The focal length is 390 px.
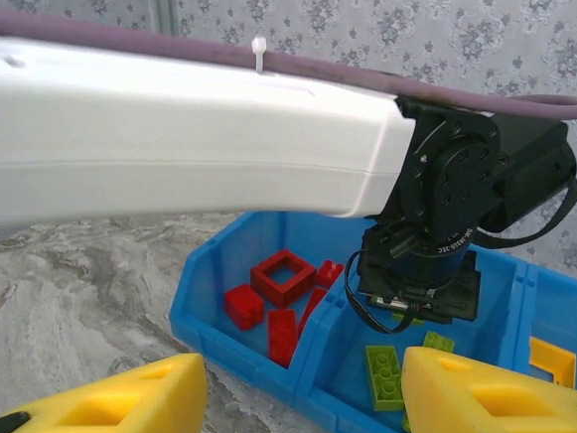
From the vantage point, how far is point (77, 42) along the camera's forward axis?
0.421 ft

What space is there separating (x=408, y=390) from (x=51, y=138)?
118mm

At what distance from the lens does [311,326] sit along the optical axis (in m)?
0.33

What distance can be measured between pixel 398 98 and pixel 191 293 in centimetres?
30.5

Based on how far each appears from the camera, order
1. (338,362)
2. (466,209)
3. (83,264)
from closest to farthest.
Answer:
(466,209) → (338,362) → (83,264)

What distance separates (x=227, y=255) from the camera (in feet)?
1.44

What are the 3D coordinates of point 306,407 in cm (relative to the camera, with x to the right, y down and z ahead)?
(1.6, 17.0, 34.0)

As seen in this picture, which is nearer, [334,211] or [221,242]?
[334,211]

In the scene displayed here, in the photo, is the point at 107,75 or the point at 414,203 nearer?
the point at 107,75

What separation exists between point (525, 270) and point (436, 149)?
307mm

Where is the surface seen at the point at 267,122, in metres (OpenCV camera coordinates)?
(-0.007, -0.033, 0.139)

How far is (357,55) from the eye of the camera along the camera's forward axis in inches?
23.42

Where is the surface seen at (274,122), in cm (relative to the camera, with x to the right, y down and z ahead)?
(-0.5, -3.4, 14.0)

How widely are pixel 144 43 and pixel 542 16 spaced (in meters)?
0.52

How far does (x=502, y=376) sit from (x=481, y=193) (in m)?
0.14

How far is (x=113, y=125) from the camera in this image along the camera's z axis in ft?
0.39

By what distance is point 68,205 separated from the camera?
125 mm

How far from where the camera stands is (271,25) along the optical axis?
0.65m

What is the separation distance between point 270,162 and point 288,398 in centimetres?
27.5

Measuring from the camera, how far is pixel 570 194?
0.807 feet

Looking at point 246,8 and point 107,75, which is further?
point 246,8

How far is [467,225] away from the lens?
0.679ft

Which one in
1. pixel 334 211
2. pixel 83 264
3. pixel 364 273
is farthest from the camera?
pixel 83 264
